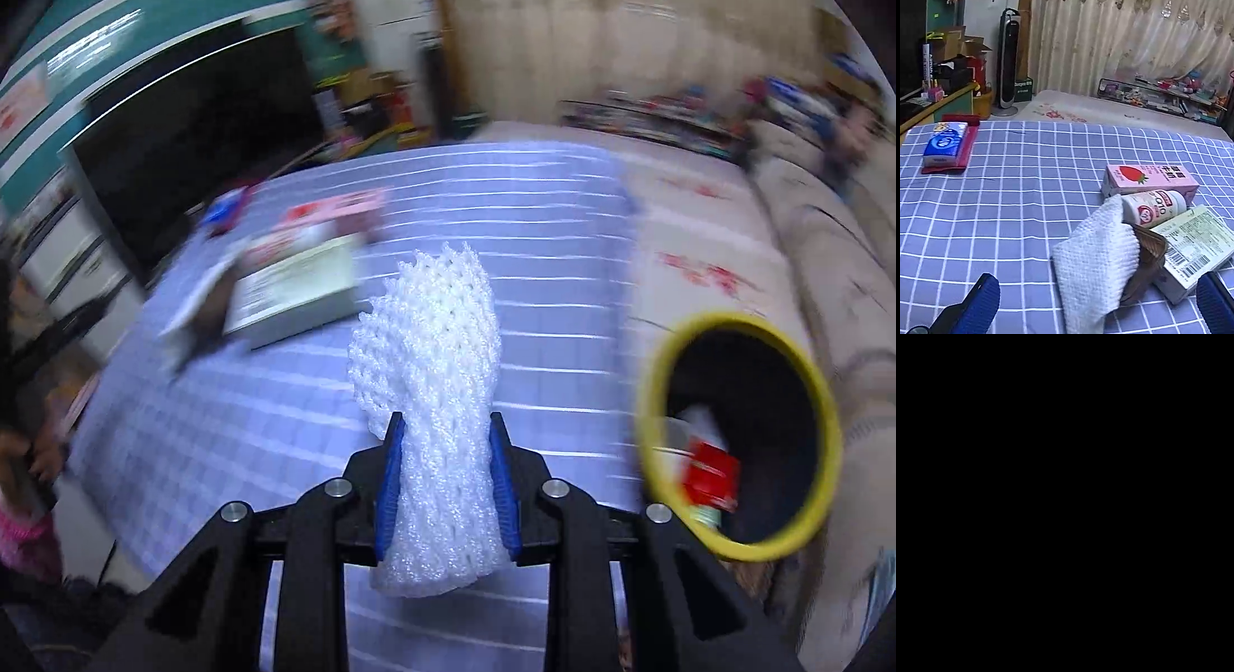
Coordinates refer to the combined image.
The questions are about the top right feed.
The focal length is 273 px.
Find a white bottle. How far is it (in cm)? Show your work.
Position in the image: (1153, 206)
Edges: (1152, 191), (1157, 225)
Size in the image = √((1157 − 1152)² + (225 − 191)²) = 34 px
True size ≈ 3.7 cm
Distance from the camera = focal length × true size ÷ size in the image = 273 × 3.7 ÷ 34 = 29.7 cm
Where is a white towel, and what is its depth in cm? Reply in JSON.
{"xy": [1097, 264], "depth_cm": 21.0}
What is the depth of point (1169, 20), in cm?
218.6
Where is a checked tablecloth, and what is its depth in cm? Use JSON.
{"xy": [1009, 224], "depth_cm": 28.4}
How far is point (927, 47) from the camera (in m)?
1.317
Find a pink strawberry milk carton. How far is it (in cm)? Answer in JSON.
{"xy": [1148, 178], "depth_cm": 33.0}
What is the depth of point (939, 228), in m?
0.260
